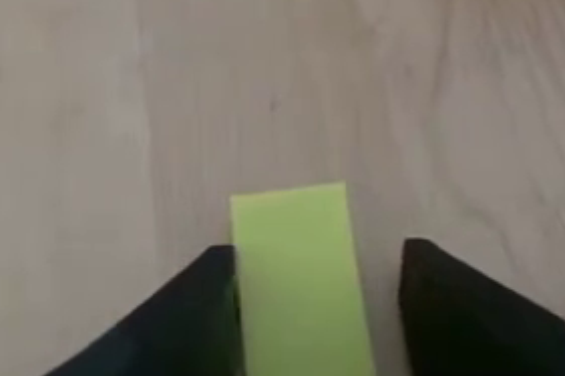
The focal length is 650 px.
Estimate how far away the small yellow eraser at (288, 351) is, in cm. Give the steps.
Actual size ≈ 1.7 cm
Edges: (243, 358), (370, 341)
Size in pixels = √((370 − 243)² + (358 − 341)²) = 128 px
Distance from the camera = focal length × actual size ÷ size in pixels = 650 × 1.7 ÷ 128 = 8.6 cm
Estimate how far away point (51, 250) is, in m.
0.103
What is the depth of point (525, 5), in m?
0.117
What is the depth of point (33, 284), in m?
0.101
